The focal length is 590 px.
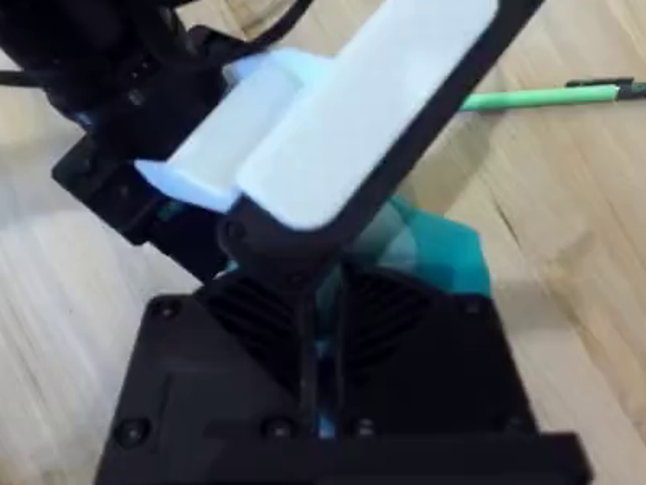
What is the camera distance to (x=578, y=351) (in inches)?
15.59

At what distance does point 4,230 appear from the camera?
423 millimetres

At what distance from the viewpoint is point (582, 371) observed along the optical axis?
39.5 cm

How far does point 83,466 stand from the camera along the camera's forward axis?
41.1 centimetres

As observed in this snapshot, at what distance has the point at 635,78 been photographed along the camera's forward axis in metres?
0.403

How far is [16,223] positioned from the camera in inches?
16.62

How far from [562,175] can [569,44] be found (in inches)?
3.62

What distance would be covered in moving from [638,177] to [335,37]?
0.749 feet

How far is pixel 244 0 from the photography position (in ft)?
1.379

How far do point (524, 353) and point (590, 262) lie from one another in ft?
0.246

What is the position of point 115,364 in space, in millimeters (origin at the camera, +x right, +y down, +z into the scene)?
(-145, 85, 414)

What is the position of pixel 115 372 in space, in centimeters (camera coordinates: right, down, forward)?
(-14.5, 9.0, 41.4)

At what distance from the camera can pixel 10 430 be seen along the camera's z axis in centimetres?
41.6

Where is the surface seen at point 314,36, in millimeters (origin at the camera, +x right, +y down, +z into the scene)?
(-6, -147, 416)

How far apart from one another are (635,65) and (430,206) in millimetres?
170

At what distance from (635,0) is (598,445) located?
30.2 cm

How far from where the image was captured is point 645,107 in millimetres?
401

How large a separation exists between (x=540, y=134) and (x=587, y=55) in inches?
2.54
